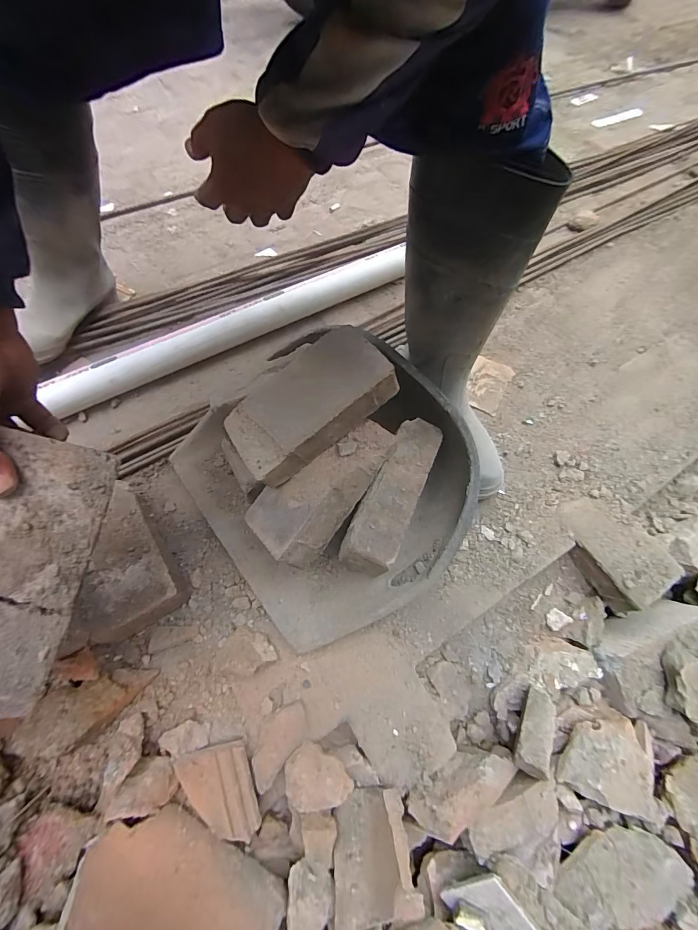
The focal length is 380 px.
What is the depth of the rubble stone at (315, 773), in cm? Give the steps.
Opposite edges: (309, 741), (309, 813)
Actual size ≈ 8.2 cm
Apparent size = 813 - 741 = 72 px
Depth = focal length * actual size / apparent size = 380 * 8.2 / 72 = 43.3 cm
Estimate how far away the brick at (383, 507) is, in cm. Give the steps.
Opposite edges: (421, 419), (360, 572)
Actual size ≈ 22.6 cm
Apparent size = sqrt((421 - 360)^2 + (572 - 419)^2) = 165 px
Depth = focal length * actual size / apparent size = 380 * 22.6 / 165 = 52.0 cm
